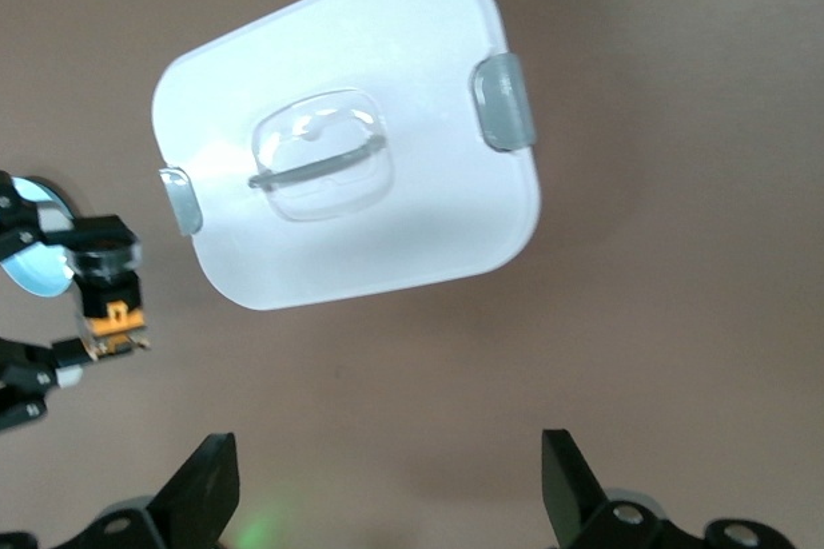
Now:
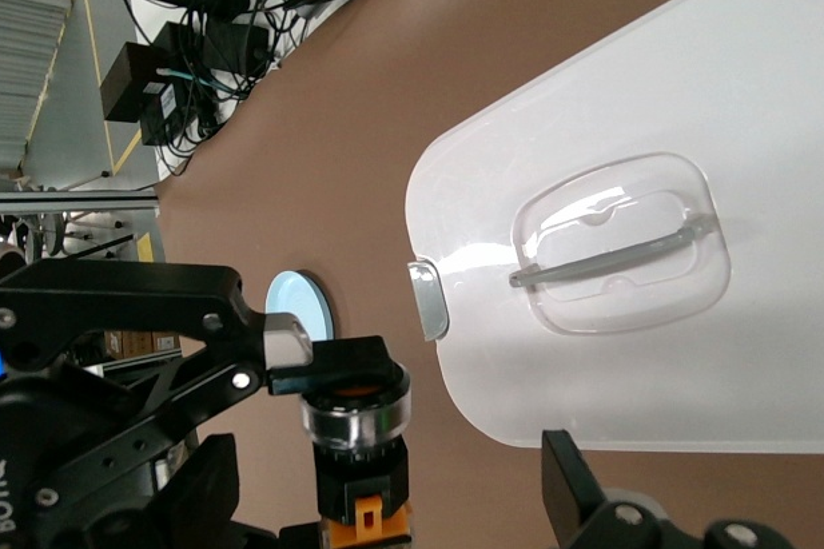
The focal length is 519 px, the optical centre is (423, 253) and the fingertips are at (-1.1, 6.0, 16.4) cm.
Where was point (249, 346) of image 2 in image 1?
[28, 218]
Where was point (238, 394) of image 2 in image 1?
[23, 245]
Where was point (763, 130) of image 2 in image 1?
[409, 81]
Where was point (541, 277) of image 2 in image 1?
[273, 179]
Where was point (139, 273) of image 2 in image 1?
out of view
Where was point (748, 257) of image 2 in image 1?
[404, 165]
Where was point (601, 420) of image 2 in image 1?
[321, 280]
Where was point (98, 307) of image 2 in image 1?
out of view
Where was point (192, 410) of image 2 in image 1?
out of view
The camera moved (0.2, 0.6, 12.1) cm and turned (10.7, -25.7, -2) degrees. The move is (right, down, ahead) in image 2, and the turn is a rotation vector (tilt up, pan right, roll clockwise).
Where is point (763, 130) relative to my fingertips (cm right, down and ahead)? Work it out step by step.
Match in image 1: (409, 81)
Lens distortion: small
Corrected for the turn = (409, 81) rotated by (-10.7, 25.7, 2) degrees = (656, 178)
Parallax in x = 656 - 763 = -107 px
Pixels from centre = 656 - 423 = 233 px
Depth = (focal length × move right - pixels from centre × move ahead) / parallax = (519 × 0.2 - 233 × 12.1) / (-107) = (103.8 - 2819.3) / (-107) = -2715.5 / (-107) = 25.4 cm
Right of the camera ≈ 16.8 cm
Down from the camera ≈ -6.1 cm
Offset = (right, down, depth) - fingertips = (16.8, -6.1, 25.4) - (-1.1, 6.0, 16.4) = (17.9, -12.1, 9.0) cm
Would the fingertips close on that exact spot? no
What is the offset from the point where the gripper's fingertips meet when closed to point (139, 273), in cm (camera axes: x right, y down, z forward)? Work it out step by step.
Match in image 1: out of view, so can't triangulate
Estimated depth ≈ 16.3 cm
Right of the camera = (x - centre x) × depth / focal length = (139 - 423) × 16.3 / 519 = -8.9 cm
Down from the camera = (y - centre y) × depth / focal length = (273 - 253) × 16.3 / 519 = 0.6 cm
Offset = (right, down, depth) - fingertips = (-8.9, 0.6, 16.3) - (-1.1, 6.0, 16.4) = (-7.8, -5.4, -0.1) cm
Would the fingertips close on that exact spot? no
